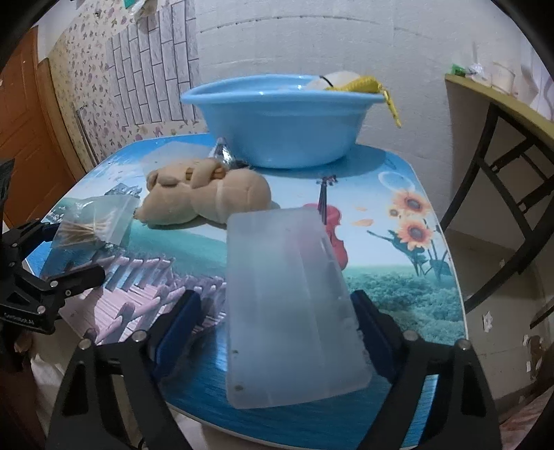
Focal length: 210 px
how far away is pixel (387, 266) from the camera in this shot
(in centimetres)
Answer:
About 13.8 centimetres.
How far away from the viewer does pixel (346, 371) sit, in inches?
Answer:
About 2.9 inches.
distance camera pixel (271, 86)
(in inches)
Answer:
About 12.1 inches.
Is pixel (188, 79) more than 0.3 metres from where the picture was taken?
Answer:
Yes.
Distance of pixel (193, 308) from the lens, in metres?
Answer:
About 0.097 metres.
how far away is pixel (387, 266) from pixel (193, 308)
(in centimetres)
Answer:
About 13.1 centimetres.
